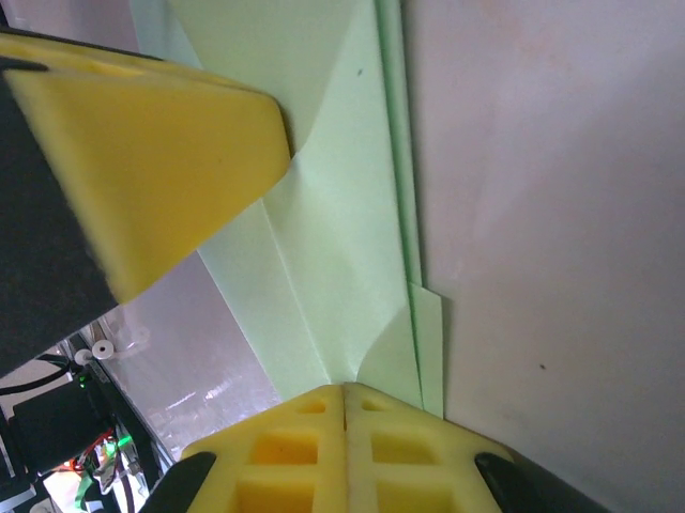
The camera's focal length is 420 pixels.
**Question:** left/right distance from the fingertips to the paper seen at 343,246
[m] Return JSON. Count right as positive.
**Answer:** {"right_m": -0.001}

